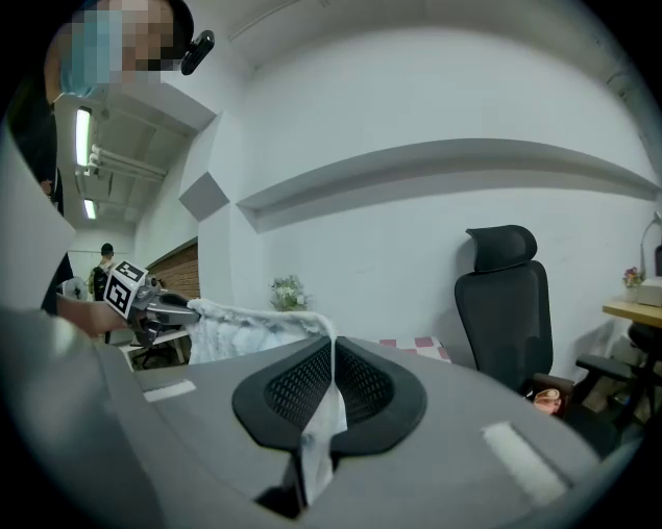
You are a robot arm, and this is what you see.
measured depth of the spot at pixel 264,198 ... 30.2 inches
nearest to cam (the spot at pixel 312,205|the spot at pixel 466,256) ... the spot at pixel 466,256
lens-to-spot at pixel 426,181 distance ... 22.2 inches
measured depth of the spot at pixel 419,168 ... 22.5 inches
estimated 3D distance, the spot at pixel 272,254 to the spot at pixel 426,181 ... 33.7 inches
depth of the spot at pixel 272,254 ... 33.6 inches
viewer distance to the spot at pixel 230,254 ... 28.5 inches
